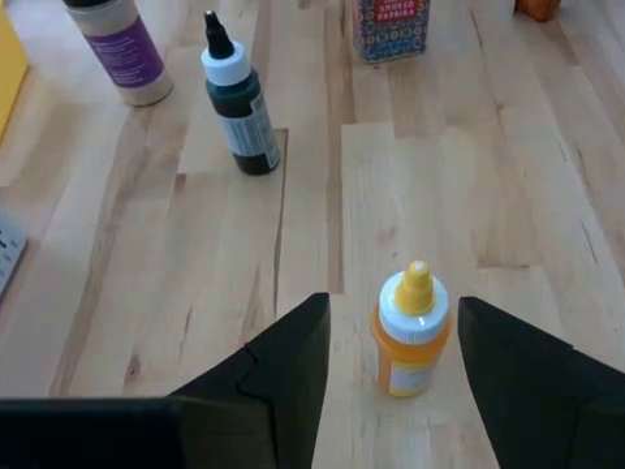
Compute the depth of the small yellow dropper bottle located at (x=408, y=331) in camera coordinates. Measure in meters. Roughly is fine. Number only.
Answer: 0.16
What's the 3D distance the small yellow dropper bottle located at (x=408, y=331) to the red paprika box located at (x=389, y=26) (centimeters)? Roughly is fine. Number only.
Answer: 31
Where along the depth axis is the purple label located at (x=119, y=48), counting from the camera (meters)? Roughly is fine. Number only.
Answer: 0.35
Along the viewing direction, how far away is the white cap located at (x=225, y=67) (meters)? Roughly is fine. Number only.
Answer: 0.26
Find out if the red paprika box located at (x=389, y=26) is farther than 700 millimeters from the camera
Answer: no
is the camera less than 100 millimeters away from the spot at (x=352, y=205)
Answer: no
